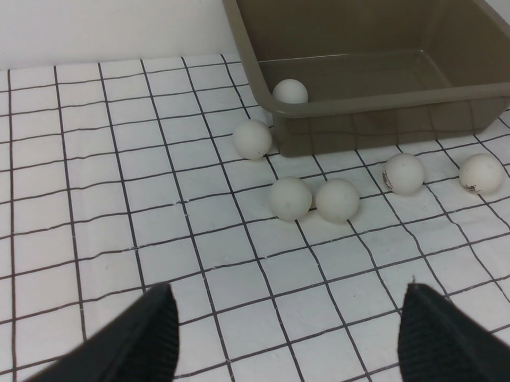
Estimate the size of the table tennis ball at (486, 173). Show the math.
True span ~ 4.3 cm
Edge pixels: (459, 173), (503, 173)
Span in pixels = 503 - 459 = 44 px
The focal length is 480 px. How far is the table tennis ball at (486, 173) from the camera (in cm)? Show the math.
Depth = focal length * true span / span in pixels = 480 * 4.3 / 44 = 46.9 cm
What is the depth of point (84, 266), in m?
0.396
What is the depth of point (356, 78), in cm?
60.2
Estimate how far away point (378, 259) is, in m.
0.428
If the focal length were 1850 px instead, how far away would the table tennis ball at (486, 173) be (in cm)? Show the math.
Depth = focal length * true span / span in pixels = 1850 * 4.3 / 44 = 180.8 cm
